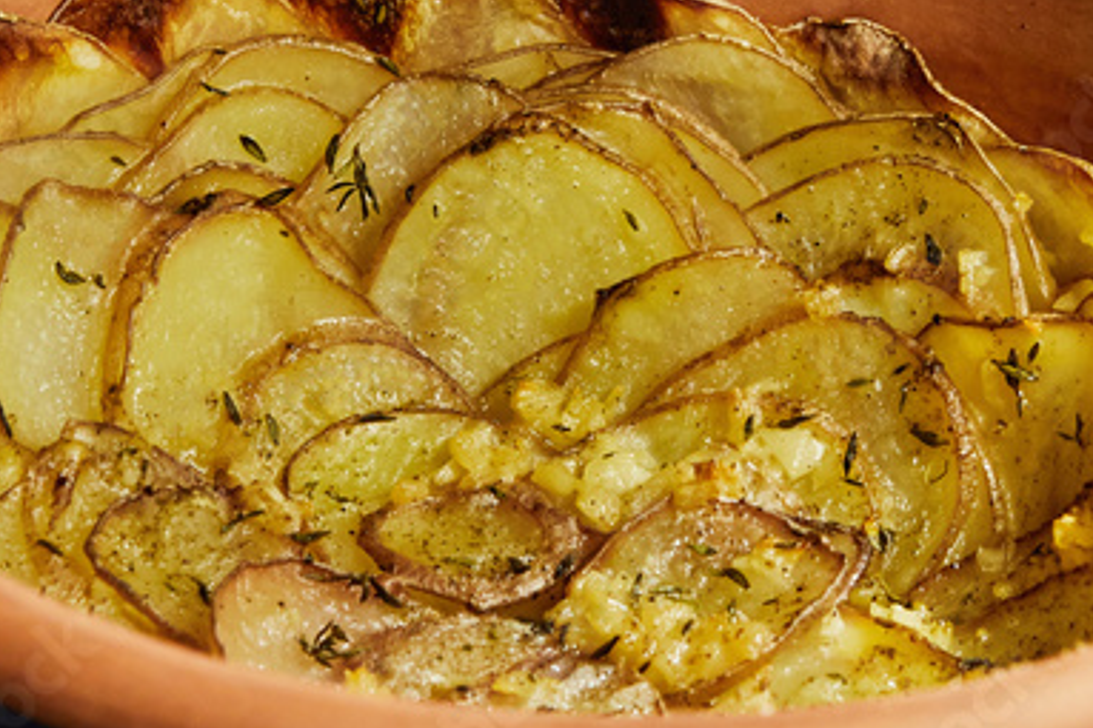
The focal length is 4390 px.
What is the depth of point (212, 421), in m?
0.64
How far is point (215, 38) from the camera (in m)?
0.70
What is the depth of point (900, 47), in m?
0.70
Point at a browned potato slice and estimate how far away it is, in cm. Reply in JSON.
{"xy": [517, 246], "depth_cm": 66.2}
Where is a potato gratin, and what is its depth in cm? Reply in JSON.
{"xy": [546, 338], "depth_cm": 66.6}
